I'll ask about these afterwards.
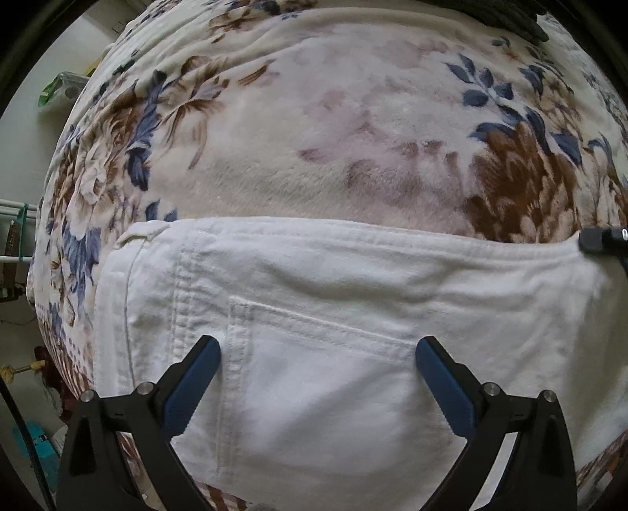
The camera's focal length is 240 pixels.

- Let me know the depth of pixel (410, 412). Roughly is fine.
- Close to 0.10 m.
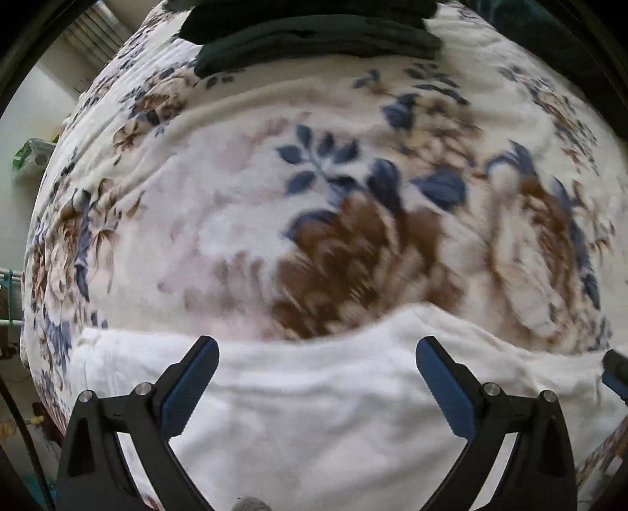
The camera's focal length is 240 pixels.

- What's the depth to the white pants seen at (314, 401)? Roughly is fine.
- The depth is 0.13 m.
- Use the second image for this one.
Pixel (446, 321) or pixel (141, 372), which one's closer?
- Pixel (446, 321) is the nearer one.
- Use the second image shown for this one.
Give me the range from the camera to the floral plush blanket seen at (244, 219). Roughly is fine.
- 0.15 m or so.
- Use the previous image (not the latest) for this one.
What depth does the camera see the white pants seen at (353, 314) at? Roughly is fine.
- I'd estimate 0.11 m.
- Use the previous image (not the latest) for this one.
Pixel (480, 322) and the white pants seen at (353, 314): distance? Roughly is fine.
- Roughly 0.07 m.
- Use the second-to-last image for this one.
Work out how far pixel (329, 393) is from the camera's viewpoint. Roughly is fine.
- The camera is 0.10 m from pixel (329, 393).
